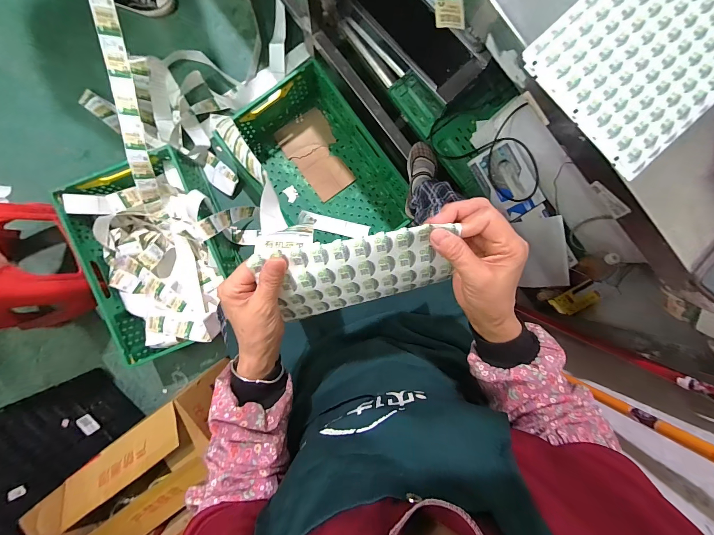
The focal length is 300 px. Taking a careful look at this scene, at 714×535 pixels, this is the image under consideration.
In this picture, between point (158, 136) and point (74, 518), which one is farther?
point (158, 136)

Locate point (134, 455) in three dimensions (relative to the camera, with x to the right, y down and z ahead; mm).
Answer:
(-521, 441, 706)

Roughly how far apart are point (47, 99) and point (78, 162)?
0.763ft

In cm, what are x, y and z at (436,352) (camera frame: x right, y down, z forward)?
(13.2, 14.2, 50.5)

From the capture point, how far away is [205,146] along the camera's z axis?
1.078m

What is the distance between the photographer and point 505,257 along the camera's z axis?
26.2 cm

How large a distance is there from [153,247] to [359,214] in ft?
2.327

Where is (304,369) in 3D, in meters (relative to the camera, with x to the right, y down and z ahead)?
(-0.094, 0.181, 0.537)

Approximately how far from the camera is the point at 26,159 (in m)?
1.106

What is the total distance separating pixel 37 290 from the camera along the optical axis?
846mm

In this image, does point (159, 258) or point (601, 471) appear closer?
point (601, 471)

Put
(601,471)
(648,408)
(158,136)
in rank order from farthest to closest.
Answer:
(158,136)
(648,408)
(601,471)

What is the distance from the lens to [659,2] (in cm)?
37.8

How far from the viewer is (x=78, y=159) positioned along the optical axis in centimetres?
113.5

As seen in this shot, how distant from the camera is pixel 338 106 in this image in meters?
1.077

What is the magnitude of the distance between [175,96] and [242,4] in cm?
41.8

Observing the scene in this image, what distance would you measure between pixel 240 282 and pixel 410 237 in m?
0.168

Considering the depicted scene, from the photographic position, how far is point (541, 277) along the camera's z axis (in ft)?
2.968

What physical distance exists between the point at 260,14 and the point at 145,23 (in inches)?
15.74

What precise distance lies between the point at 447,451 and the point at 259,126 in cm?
113.4

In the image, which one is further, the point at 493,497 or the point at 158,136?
the point at 158,136

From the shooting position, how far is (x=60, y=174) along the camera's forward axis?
1129 mm

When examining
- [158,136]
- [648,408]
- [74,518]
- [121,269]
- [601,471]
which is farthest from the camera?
[158,136]
